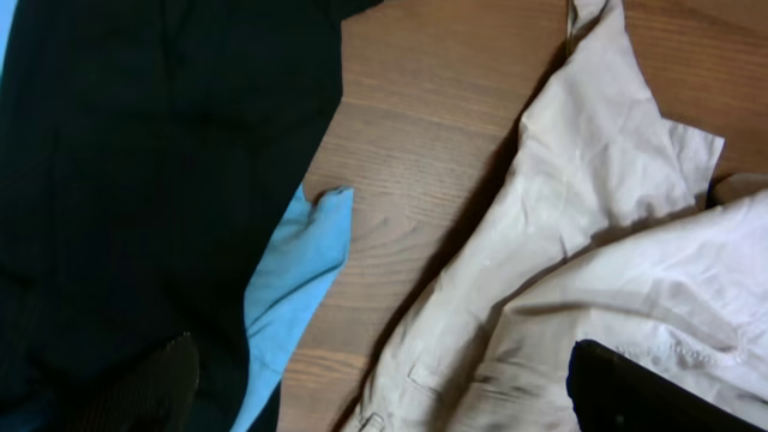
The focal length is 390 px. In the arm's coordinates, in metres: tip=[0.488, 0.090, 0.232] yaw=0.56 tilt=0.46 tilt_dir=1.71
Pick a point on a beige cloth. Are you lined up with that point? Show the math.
Beige cloth: at (612, 168)
Where the gripper would land: (329, 245)
Gap right in the picture ~ 0.255 m
Gap up in the picture ~ 0.070 m
Picture right, in the arm's axes = (cos(yaw), sin(yaw)) = (cos(0.56), sin(0.56)) = (0.847, 0.531)
Picture up, in the arm's axes = (-sin(yaw), cos(yaw)) = (-0.531, 0.847)
Move = gap right * picture right + gap up * picture up = 0.255 * (0.847, 0.531) + 0.070 * (-0.531, 0.847) = (0.179, 0.195) m
New position = tip + move = (0.488, 0.090) + (0.179, 0.195) = (0.667, 0.285) m
Distance to move = sqrt(0.179**2 + 0.195**2) = 0.265 m
Lined up (within 0.02 m)? 0.265 >= 0.02, so no
